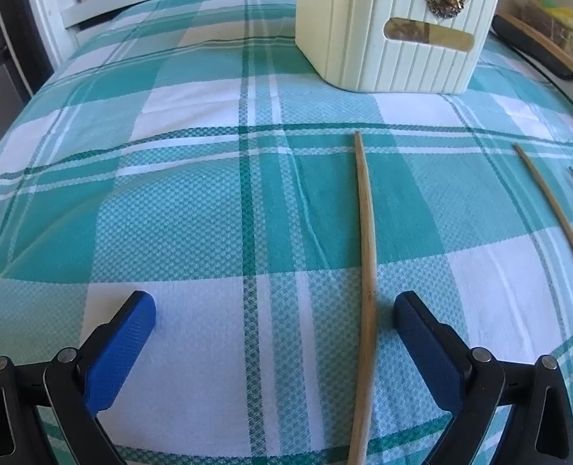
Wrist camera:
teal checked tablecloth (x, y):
184,196
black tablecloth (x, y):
not in the image
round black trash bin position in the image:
round black trash bin not visible
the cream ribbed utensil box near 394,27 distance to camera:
0.15 m
